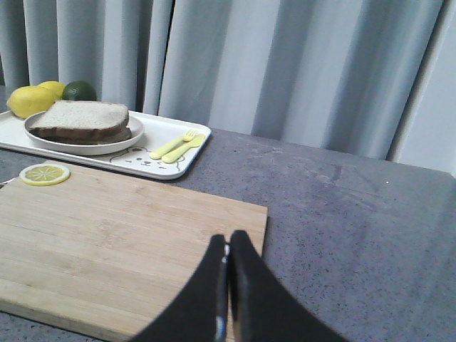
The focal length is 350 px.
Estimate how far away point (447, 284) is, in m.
0.411
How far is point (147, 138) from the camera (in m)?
0.677
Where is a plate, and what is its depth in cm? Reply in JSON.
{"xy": [137, 127], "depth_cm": 67.8}
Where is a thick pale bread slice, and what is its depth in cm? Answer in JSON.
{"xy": [78, 120], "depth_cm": 58.0}
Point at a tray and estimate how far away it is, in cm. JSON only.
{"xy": [132, 160], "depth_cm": 58.4}
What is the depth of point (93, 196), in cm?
44.4
